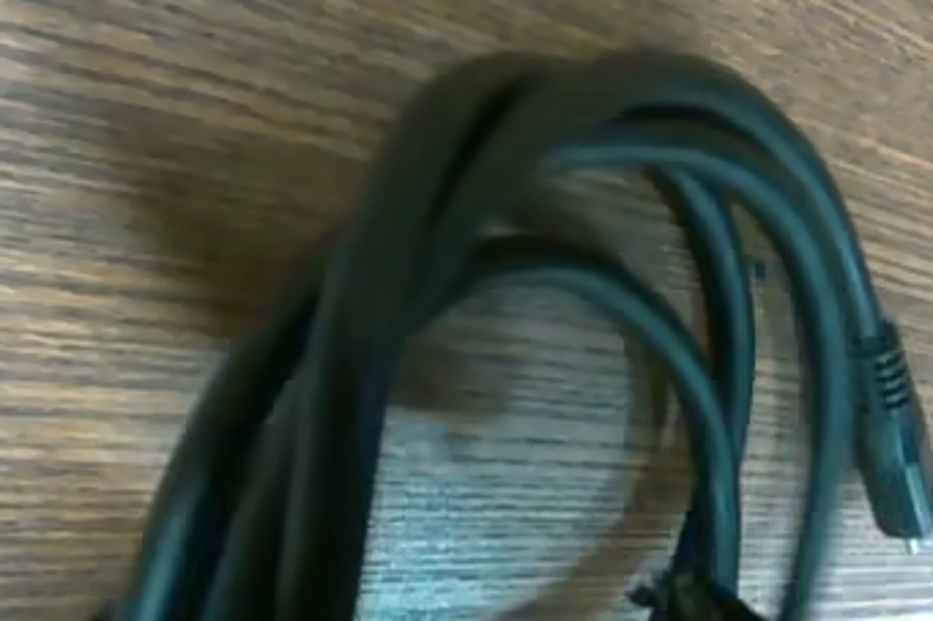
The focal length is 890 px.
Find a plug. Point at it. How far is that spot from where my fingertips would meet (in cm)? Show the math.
Where the fingertips would meet: pixel (441, 620), depth ≈ 9.5 cm
Plug: pixel (896, 452), depth ≈ 13.8 cm
Ahead = object depth - fingertip depth = 13.8 - 9.5 = 4.3 cm
Right of the fingertips ≈ 7.1 cm
Down from the fingertips ≈ -1.1 cm
Straight-line distance = √(ahead² + right² + down²) = √(4.3² + 7.1² + (-1.1)²) = 8.4 cm
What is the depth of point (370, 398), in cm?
7.4
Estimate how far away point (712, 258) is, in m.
0.113
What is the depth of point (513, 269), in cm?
9.8
